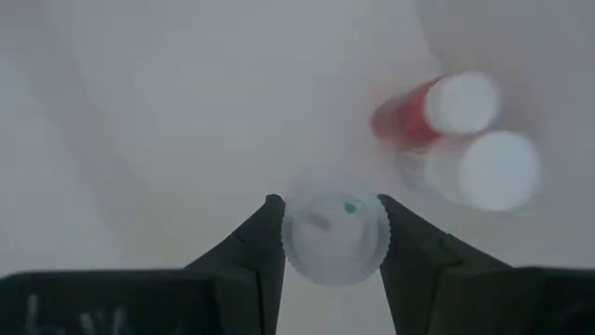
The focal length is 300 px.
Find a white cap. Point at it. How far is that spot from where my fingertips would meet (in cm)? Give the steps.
Where the fingertips would meet: pixel (324, 219), depth ≈ 10.9 cm
White cap: pixel (463, 99), depth ≈ 15.0 cm
Ahead = object depth − fingertip depth = 15.0 − 10.9 = 4.1 cm
Right of the fingertips ≈ 7.3 cm
Down from the fingertips ≈ -5.3 cm
Straight-line distance = √(ahead² + right² + down²) = √(4.1² + 7.3² + (-5.3)²) = 9.9 cm
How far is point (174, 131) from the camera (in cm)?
24.2
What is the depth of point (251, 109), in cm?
24.2
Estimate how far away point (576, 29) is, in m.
0.242
